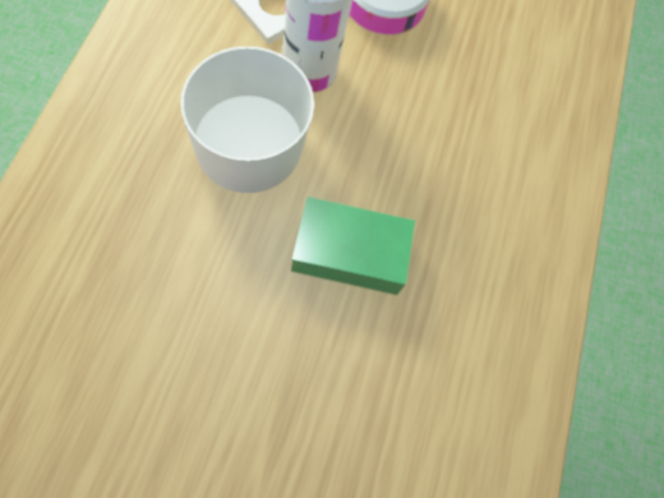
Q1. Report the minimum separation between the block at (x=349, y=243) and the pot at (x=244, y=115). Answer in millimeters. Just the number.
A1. 31

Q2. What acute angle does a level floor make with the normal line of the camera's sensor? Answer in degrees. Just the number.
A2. 70

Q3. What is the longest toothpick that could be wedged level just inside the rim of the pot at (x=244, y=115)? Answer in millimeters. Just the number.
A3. 103

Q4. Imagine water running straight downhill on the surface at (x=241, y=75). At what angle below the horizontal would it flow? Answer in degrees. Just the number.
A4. 86

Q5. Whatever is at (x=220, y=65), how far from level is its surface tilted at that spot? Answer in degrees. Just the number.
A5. 87

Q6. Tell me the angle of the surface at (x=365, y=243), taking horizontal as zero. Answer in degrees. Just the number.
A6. 0

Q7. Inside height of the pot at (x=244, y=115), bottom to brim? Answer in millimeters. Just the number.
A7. 68

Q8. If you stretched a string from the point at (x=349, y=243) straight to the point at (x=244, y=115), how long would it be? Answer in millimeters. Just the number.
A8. 161

